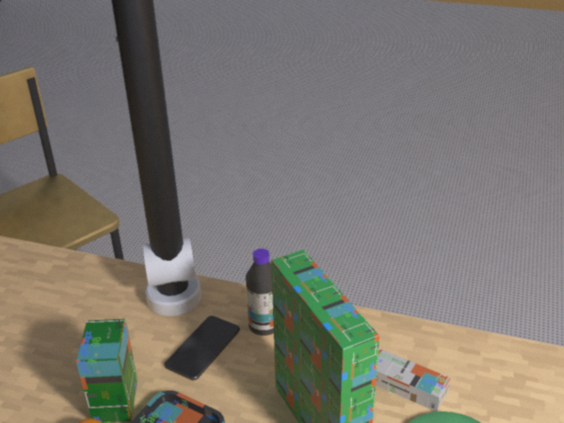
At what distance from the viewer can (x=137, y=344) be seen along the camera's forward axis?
1.322 metres

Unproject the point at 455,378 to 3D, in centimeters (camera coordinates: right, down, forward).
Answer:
(30.4, 29.3, 123.8)

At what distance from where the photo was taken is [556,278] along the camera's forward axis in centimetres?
263.6

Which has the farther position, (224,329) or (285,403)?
(224,329)

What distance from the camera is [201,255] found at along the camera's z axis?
279.5 cm

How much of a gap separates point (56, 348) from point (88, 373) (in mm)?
242

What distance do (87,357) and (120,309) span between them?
0.313 metres

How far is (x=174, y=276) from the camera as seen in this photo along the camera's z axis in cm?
134.4

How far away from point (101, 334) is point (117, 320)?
39 millimetres

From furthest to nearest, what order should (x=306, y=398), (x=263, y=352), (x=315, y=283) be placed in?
(x=263, y=352) → (x=306, y=398) → (x=315, y=283)

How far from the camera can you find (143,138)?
1.185m

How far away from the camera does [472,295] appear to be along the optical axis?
8.414ft

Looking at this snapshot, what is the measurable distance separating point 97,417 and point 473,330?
69.8 cm

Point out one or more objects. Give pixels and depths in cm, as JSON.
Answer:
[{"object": "bottle", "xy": [259, 294], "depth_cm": 127.6}, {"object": "box", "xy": [321, 346], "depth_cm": 97.7}]

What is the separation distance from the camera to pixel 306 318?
0.998 m

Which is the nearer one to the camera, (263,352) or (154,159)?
(154,159)

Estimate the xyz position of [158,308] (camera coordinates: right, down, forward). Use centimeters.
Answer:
(-24.1, 18.9, 137.5)

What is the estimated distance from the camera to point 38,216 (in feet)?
7.314
